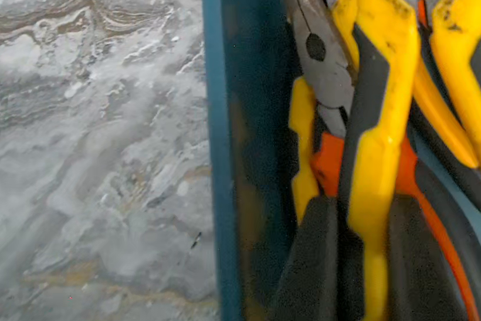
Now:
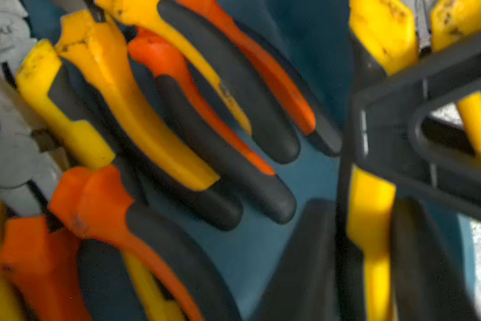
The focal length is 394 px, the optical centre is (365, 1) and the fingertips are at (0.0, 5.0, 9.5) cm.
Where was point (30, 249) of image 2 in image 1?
[336, 165]
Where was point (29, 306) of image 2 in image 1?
[328, 209]
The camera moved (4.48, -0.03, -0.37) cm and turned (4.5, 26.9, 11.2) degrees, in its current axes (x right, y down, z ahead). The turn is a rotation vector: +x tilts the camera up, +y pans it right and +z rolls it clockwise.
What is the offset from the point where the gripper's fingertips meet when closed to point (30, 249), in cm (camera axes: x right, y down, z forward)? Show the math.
Match in image 1: (336, 165)
Lens distortion: small
With the camera's turn undone = (336, 165) rotated by (-4.5, -26.9, -11.2) degrees = (168, 253)
Disparity in x = 168 − 30 = 138 px
Pixels from centre = 168 − 365 = -197 px
Depth = (focal length × move right − pixels from centre × move ahead) / disparity = (394 × 4.48 − (-197) × (-0.37)) / 138 = (1765.12 − 72.89) / 138 = 1692.23 / 138 = 12.3 cm
Right of the camera ≈ -10.5 cm
Down from the camera ≈ 7.3 cm
From the fingertips = (right, down, depth) − fingertips = (-10.5, 7.3, 12.3) − (0.0, 5.0, 9.5) = (-10.5, 2.3, 2.8) cm
If I closed now, would that point be between the fingertips? no
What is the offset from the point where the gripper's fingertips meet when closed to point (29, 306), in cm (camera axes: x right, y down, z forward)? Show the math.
Match in image 1: (328, 209)
Lens distortion: small
With the camera's turn undone = (328, 209) rotated by (-4.5, -26.9, -11.2) degrees = (168, 311)
Disparity in x = 168 − 29 = 139 px
Pixels from centre = 168 − 365 = -197 px
Depth = (focal length × move right − pixels from centre × move ahead) / disparity = (394 × 4.48 − (-197) × (-0.37)) / 139 = (1765.12 − 72.89) / 139 = 1692.23 / 139 = 12.2 cm
Right of the camera ≈ -10.4 cm
Down from the camera ≈ 8.9 cm
From the fingertips = (right, down, depth) − fingertips = (-10.4, 8.9, 12.2) − (0.0, 5.0, 9.5) = (-10.4, 3.9, 2.7) cm
If I closed now, would that point be between the fingertips? no
